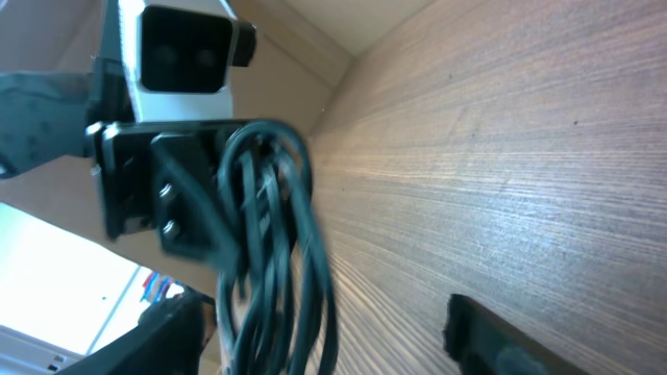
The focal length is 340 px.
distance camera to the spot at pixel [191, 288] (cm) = 88.9
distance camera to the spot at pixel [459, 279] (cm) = 26.4
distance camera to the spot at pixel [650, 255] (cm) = 17.1
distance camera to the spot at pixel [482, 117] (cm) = 34.3
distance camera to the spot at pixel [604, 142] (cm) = 22.2
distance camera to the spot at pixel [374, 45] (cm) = 85.2
